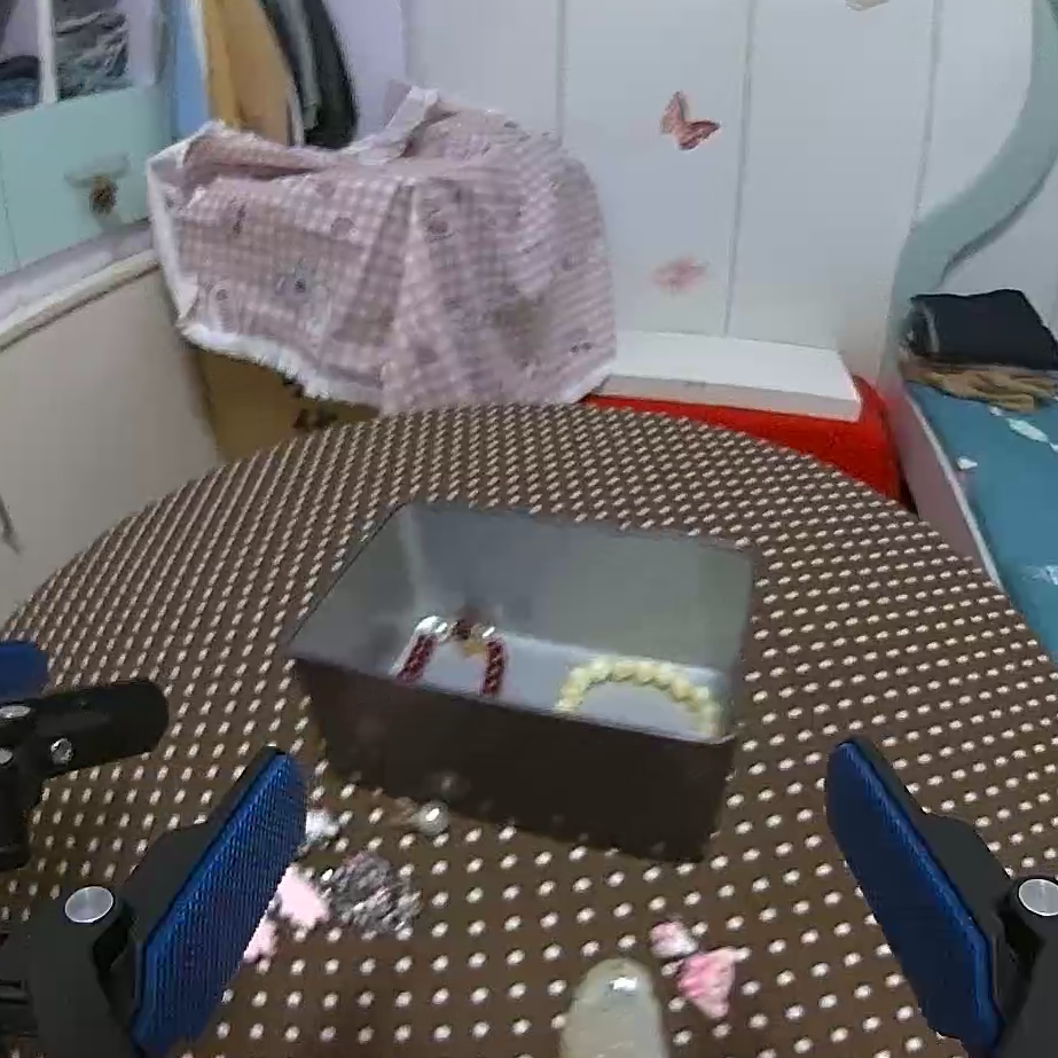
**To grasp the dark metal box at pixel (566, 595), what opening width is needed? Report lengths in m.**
approx. 0.115m

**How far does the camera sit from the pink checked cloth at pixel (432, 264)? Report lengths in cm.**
approx. 86.3cm

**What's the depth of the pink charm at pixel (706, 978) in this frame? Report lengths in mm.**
approx. 186mm

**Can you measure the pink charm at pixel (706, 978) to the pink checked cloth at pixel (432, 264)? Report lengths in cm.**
approx. 88.2cm

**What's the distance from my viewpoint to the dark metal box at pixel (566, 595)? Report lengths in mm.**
approx. 290mm

